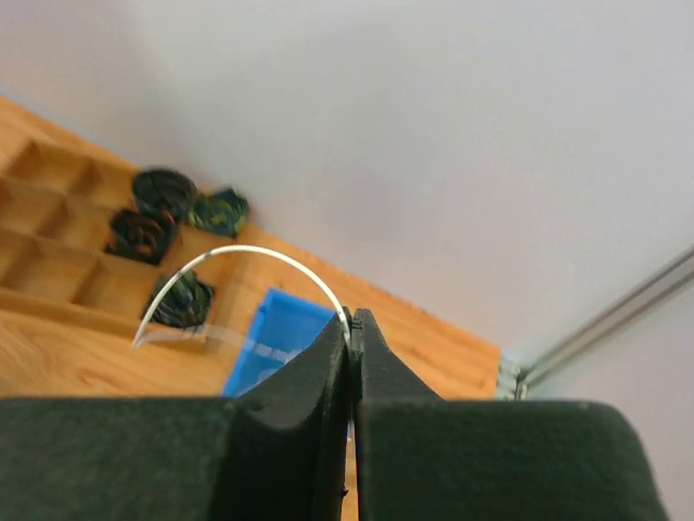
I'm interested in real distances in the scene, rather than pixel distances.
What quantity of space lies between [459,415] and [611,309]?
0.74m

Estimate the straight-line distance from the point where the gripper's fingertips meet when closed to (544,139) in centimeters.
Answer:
48.3

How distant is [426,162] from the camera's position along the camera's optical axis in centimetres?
62.0

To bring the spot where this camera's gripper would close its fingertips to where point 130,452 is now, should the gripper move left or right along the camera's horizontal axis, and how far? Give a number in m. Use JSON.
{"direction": "left", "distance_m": 0.017}

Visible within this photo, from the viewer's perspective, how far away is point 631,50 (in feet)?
1.46

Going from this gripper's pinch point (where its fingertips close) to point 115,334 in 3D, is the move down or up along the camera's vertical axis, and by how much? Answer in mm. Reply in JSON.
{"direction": "down", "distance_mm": 81}

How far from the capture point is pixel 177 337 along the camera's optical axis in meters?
0.63

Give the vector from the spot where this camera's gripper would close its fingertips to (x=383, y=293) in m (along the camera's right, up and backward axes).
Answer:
(0.062, -0.039, -0.670)

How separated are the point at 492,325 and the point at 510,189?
27.9 centimetres

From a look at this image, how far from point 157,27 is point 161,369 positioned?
455mm

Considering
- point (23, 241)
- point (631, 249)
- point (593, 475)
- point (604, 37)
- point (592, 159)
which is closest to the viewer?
point (593, 475)

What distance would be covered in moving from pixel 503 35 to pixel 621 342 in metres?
0.45

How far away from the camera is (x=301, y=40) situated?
1.865 feet

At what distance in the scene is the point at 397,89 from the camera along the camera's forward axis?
0.57m

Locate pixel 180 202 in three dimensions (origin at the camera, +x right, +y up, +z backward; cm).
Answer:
(-25.7, 9.0, -73.8)

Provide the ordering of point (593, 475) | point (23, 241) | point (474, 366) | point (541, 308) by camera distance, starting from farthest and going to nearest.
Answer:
point (474, 366) → point (541, 308) → point (23, 241) → point (593, 475)

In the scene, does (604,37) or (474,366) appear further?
(474,366)

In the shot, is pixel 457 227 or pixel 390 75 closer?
pixel 390 75

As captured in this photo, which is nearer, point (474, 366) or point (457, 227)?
point (457, 227)

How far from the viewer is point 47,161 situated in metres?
0.76

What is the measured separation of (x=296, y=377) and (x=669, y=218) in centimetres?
61.5

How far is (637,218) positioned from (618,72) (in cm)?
19.2

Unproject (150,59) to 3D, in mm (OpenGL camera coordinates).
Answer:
(-277, 284, -670)

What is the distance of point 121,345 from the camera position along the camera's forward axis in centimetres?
63.9

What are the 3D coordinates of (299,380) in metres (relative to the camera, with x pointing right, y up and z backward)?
(-0.009, -0.022, -0.088)

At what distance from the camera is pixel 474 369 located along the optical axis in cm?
78.1

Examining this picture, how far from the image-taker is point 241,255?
2.562 feet
